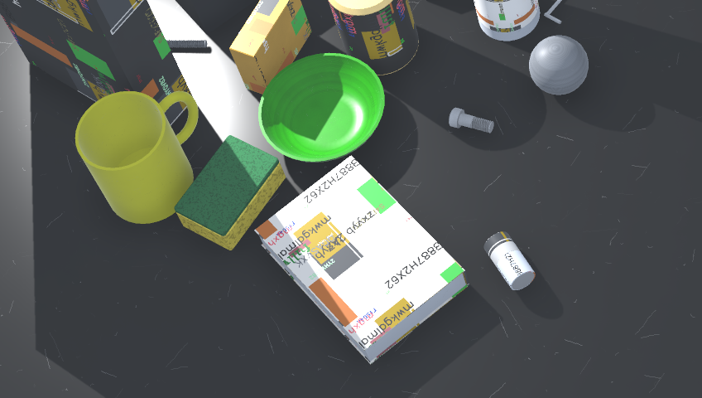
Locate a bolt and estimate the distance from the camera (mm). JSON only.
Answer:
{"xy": [468, 121], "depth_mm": 1847}

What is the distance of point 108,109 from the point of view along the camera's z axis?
1851 millimetres

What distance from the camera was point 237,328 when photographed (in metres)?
1.798

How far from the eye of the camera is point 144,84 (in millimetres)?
1859

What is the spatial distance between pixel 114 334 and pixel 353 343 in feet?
0.761

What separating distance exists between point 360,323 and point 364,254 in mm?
71

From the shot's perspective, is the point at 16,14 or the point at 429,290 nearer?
the point at 429,290

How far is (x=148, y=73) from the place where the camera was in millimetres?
1857

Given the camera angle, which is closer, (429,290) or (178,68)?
(429,290)

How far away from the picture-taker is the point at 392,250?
1773 mm

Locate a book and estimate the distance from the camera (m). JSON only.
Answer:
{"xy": [362, 259], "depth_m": 1.775}

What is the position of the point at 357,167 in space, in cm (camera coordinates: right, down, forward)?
(0.6, -2.9, 182.7)

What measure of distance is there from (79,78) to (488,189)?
1.419ft

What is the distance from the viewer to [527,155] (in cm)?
183.2

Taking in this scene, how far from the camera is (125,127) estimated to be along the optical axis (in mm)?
1882

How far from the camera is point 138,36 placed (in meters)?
1.816

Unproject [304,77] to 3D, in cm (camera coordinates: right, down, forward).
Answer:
(-4.6, -12.0, 191.0)

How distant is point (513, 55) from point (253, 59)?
0.255 meters
